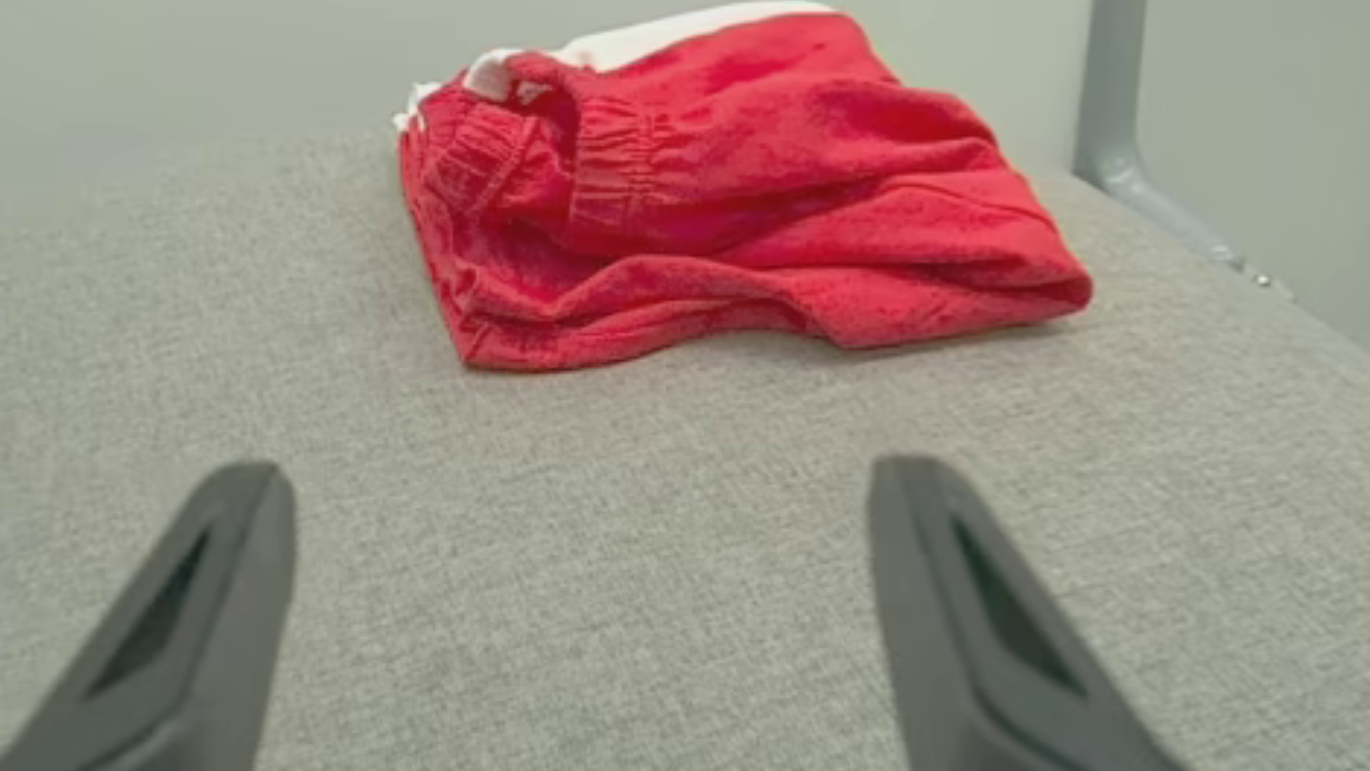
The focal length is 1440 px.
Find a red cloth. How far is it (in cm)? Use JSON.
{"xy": [702, 191], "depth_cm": 34.7}
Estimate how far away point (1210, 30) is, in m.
2.106
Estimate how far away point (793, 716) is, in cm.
26.0
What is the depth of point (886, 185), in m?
0.362
